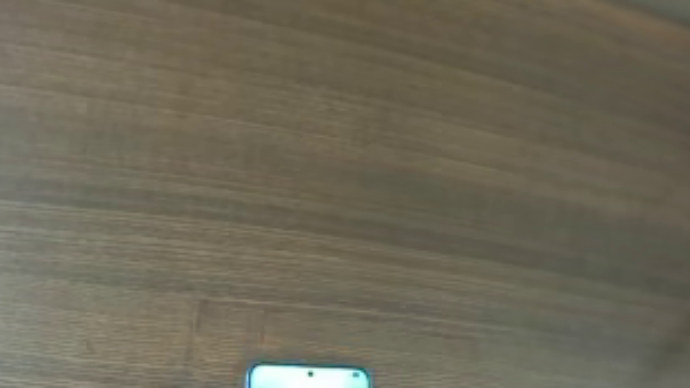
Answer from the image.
* **depth at the point at (422,18):** 20.2 inches
* **distant one of the point at (329,300), the point at (555,262):** The point at (555,262)
* **depth reading for the point at (382,298):** 16.6 inches
* **the point at (54,340) or the point at (384,238) in front:** The point at (54,340)
* **the point at (63,260) z-depth:** 14.5 inches
